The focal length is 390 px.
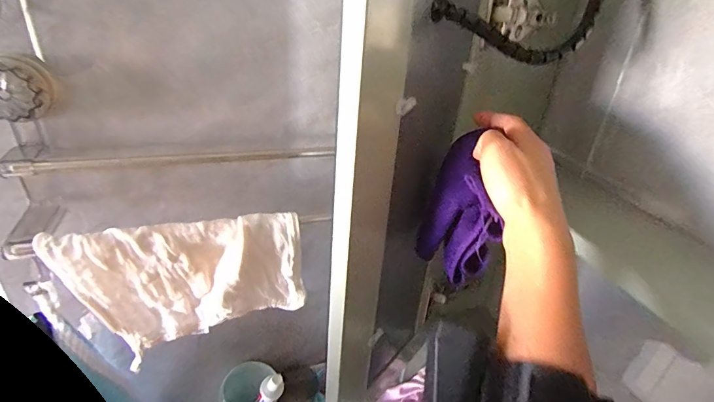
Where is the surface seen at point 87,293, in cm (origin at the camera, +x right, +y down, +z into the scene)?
(-24.1, 8.3, 34.6)

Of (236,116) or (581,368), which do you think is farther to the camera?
(236,116)

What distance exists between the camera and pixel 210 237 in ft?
1.193

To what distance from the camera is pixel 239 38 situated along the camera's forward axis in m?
0.385

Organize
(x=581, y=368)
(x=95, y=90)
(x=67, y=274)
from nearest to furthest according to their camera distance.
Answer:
(x=581, y=368)
(x=67, y=274)
(x=95, y=90)

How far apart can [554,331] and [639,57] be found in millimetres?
304

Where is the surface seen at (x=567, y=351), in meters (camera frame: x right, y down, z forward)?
(0.116, 0.083, 0.214)

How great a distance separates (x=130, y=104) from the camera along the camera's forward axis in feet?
1.264

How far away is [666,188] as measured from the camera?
0.357m

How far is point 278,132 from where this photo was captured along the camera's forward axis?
17.18 inches

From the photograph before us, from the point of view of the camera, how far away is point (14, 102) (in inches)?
12.93

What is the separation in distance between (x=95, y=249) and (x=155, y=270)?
5.2 centimetres

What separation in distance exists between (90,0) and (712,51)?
0.519 metres

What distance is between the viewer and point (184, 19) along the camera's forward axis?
0.367m

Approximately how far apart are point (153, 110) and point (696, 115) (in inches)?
19.68

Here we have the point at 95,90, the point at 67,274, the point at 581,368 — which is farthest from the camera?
the point at 95,90

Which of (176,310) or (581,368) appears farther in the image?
(176,310)

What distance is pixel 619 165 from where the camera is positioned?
40.1cm

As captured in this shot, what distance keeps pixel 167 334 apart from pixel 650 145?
509mm

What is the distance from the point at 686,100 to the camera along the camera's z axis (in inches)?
13.21

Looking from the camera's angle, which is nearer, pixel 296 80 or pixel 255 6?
pixel 255 6

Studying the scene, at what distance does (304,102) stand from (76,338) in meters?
0.334

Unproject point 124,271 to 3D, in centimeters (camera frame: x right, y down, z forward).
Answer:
(-21.0, 6.3, 35.0)
